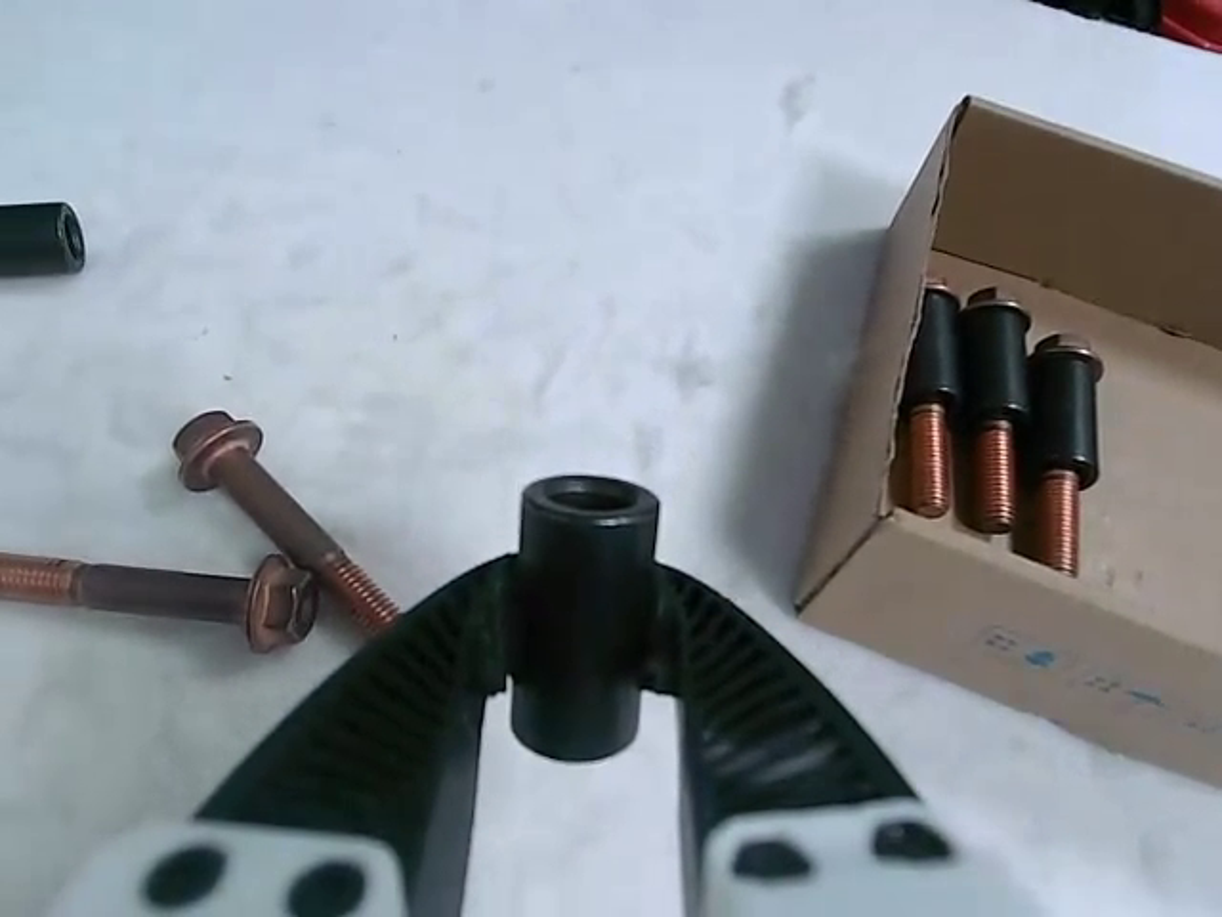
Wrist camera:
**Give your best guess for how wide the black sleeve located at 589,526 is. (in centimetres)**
2.1

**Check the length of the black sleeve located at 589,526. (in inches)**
1.6

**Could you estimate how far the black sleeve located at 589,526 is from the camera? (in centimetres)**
11.6

